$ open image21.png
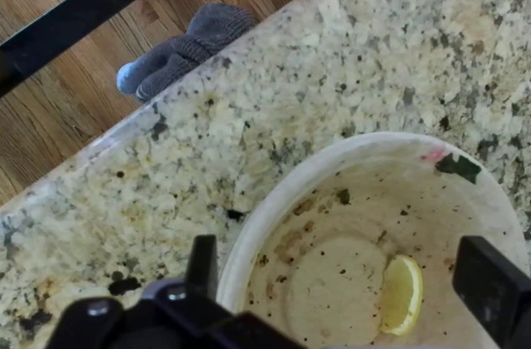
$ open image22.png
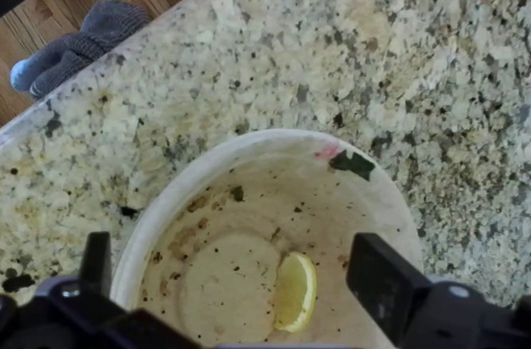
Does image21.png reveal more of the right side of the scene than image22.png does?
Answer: No
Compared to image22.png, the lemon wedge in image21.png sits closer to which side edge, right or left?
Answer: Right
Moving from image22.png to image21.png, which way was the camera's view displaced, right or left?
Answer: Left
